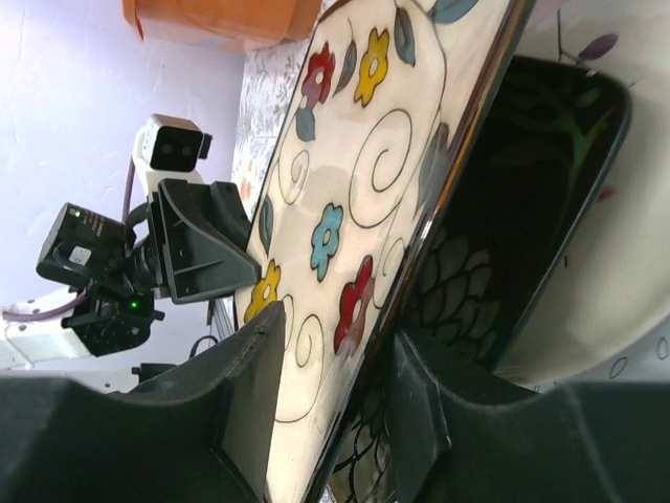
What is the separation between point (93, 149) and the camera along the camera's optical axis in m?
0.70

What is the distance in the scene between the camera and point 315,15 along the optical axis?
398mm

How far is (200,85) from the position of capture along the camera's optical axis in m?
0.73

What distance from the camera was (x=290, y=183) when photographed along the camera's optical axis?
0.25m

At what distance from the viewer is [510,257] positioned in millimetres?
142

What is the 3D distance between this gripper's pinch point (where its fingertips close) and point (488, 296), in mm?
57

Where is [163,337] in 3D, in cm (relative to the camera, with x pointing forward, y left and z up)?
(87.1, 36.5, -17.4)

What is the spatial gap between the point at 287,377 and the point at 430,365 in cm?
11.0

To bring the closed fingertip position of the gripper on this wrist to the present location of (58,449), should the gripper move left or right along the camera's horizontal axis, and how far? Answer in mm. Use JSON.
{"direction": "left", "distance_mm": 22}

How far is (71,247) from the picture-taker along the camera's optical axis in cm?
34.1

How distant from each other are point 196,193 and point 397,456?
0.29 m

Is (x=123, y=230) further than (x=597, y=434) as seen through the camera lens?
Yes

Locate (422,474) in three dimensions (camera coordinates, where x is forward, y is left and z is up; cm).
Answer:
(7.4, -1.6, -4.0)

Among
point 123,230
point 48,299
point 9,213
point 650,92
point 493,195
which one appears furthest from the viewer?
point 9,213

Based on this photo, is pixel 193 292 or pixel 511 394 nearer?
pixel 511 394

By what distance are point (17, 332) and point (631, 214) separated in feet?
1.59

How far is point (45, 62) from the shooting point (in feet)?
2.08

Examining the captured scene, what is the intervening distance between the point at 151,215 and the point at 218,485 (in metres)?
0.29

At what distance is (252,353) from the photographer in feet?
0.31

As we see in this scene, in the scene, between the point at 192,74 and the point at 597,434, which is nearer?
the point at 597,434

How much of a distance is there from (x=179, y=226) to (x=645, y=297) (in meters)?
0.29

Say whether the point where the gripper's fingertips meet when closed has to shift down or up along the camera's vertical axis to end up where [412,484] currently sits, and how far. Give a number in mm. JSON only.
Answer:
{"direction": "down", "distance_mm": 28}

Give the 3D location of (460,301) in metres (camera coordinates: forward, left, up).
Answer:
(0.159, -0.048, -0.017)

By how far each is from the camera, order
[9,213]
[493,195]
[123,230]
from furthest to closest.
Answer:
[9,213] > [123,230] > [493,195]

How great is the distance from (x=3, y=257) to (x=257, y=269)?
668 mm

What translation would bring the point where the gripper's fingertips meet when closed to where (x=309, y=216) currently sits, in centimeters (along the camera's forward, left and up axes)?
(6.7, 1.2, 4.0)

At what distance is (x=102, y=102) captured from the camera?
0.68 metres
